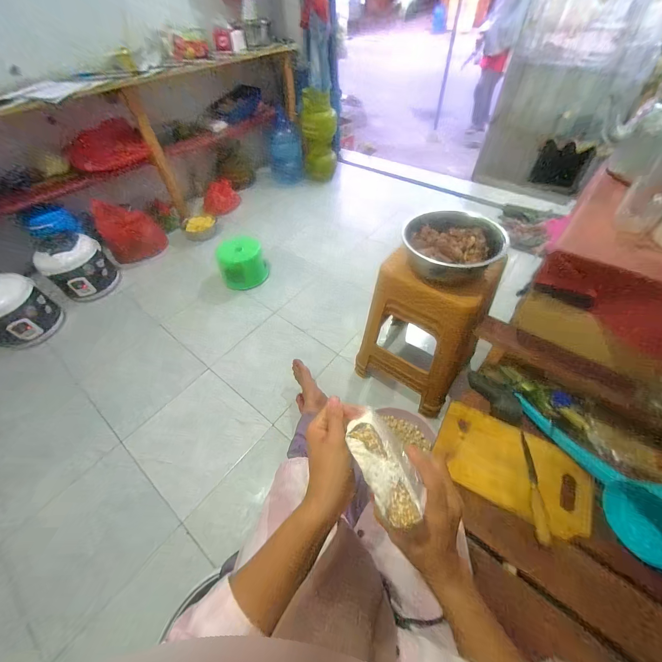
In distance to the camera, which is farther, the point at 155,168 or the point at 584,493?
the point at 155,168

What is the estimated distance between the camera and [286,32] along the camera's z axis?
1907mm

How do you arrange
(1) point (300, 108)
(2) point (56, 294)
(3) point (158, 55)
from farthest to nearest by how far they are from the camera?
(1) point (300, 108) > (3) point (158, 55) > (2) point (56, 294)

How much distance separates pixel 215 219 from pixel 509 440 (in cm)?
202.2

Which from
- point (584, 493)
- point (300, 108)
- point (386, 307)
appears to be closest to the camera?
point (584, 493)

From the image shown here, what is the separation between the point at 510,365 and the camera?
2.290ft

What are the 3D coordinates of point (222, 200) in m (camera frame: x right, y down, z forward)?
(-0.732, -0.883, 1.971)

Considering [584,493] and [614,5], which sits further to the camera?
[614,5]

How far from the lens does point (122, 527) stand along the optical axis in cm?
83.1

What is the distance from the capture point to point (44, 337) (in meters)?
1.32

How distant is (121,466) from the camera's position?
881 millimetres

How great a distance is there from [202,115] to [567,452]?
2451 millimetres

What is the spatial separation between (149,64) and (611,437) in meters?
2.44

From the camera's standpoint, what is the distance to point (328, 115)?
7.531 ft

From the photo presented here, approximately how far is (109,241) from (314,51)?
1875 millimetres

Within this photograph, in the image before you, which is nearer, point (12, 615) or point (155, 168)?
point (12, 615)

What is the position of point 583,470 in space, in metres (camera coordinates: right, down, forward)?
(0.508, 0.282, 0.586)

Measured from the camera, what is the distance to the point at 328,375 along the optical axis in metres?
1.23

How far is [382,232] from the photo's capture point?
7.375ft

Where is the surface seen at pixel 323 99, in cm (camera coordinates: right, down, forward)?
(-5.8, -176.6, 221.7)

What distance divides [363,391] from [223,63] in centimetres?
215.3

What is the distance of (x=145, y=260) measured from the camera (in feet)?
5.95

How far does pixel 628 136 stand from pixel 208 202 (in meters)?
1.97
